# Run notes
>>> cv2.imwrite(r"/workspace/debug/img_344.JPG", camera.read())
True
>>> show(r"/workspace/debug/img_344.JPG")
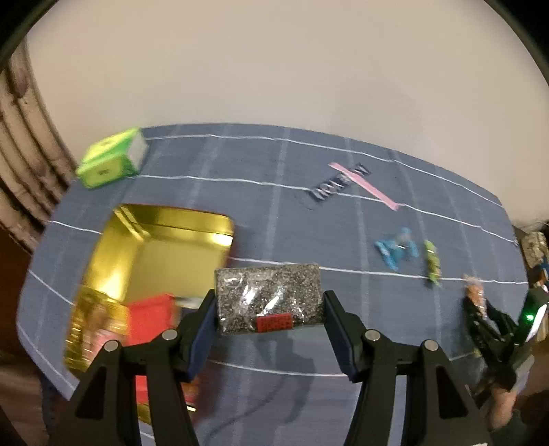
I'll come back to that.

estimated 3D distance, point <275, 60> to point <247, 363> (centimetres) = 45.7
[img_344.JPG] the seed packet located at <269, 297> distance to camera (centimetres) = 10.2
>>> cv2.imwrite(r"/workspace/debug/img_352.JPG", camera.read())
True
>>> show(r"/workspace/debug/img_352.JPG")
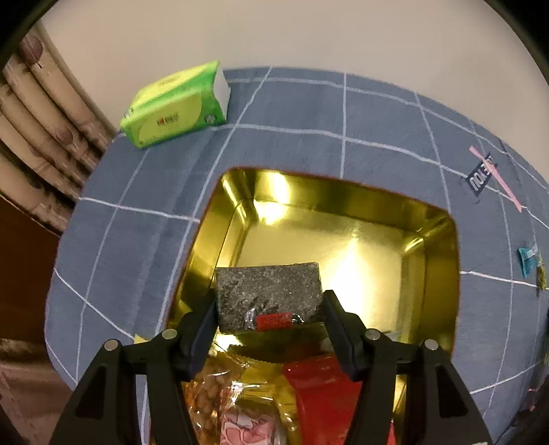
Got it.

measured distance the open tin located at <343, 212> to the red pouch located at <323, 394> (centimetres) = 13.1
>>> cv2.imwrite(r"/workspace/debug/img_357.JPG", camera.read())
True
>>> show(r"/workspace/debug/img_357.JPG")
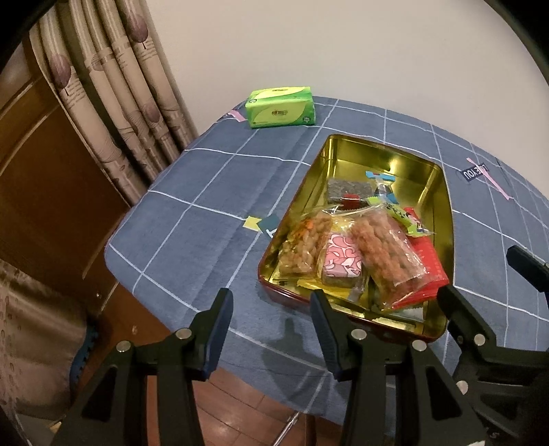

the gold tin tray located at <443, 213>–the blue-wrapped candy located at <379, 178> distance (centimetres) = 9.5
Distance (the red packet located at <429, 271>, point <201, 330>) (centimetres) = 17.2
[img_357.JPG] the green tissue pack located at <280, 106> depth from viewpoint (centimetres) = 34.6
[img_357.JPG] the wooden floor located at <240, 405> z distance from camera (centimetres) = 52.8
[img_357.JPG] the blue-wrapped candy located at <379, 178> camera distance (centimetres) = 23.9
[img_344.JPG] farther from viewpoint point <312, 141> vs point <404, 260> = point <312, 141>
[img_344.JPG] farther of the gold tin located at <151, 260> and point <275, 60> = point <275, 60>
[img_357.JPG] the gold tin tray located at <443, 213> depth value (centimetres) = 19.2
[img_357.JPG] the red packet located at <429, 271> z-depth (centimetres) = 13.8
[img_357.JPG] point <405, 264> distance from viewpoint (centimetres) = 13.5
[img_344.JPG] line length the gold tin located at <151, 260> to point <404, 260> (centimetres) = 34.2
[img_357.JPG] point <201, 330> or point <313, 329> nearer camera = point <201, 330>
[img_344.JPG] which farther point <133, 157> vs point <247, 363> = point <133, 157>
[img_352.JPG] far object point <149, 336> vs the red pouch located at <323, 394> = point <149, 336>
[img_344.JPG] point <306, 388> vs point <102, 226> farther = point <102, 226>
